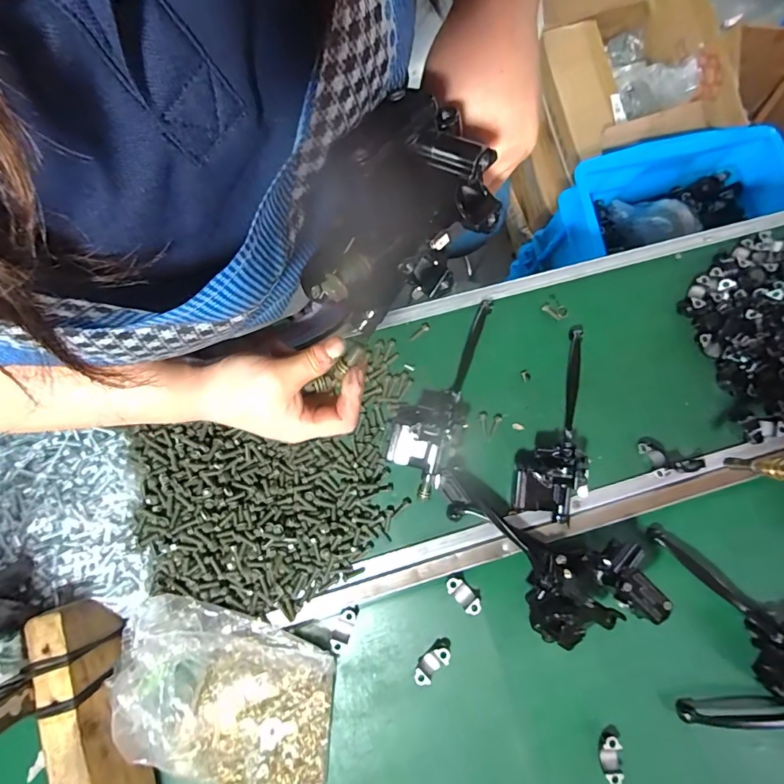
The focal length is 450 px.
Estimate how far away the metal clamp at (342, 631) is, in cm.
46.5
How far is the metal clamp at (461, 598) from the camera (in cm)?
47.6
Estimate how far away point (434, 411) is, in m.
0.472
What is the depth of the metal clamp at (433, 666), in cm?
46.6
